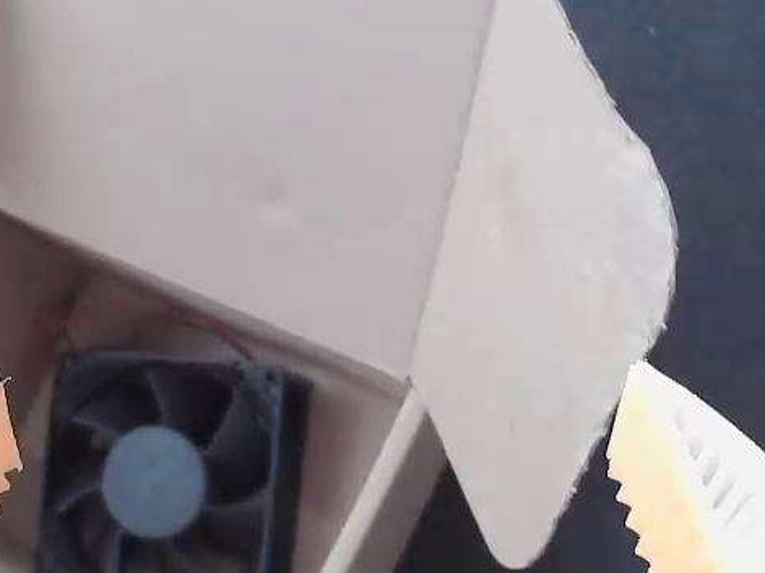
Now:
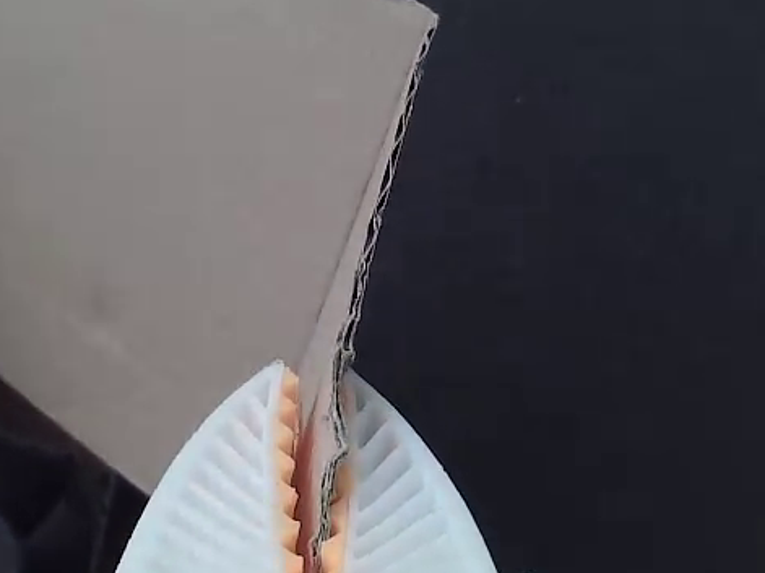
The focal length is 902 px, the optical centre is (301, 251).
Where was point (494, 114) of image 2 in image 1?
[622, 49]
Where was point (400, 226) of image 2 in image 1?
hidden
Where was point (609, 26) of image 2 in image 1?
out of view
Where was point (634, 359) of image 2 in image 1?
[748, 262]
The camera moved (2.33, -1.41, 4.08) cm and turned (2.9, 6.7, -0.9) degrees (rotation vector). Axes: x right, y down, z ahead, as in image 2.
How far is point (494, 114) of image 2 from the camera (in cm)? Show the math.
In image 1: (622, 49)
Lens distortion: too large to triangulate
Depth ≈ 33.1 cm
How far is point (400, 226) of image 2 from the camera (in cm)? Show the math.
In image 1: hidden, so can't triangulate
Depth ≈ 32.1 cm
